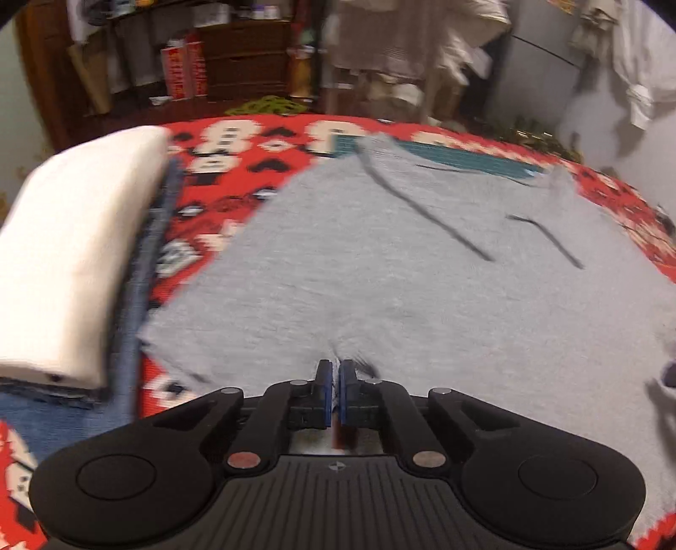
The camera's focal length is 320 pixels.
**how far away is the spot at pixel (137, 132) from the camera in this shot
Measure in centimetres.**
19.8 cm from the camera.

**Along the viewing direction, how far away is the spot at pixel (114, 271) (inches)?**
Its depth is about 5.8 in.

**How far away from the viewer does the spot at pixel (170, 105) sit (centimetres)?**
It's roughly 148.4 cm from the lens.

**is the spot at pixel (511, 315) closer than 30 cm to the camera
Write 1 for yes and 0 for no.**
1

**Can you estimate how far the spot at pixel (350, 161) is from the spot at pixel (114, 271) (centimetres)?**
Best guess: 22.7 cm.

